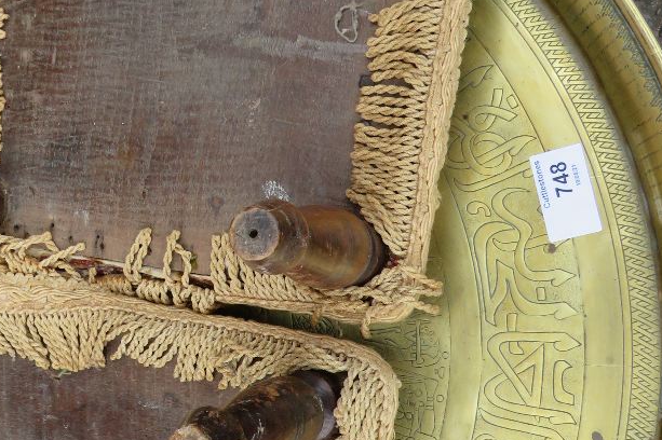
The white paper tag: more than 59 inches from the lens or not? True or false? False.
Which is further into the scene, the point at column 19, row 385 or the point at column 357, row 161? The point at column 19, row 385.
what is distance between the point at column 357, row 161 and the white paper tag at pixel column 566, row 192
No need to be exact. 5 inches.
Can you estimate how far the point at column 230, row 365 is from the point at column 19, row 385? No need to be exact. 5 inches.
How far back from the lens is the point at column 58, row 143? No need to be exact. 33 inches.
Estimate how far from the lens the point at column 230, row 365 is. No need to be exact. 31 inches.
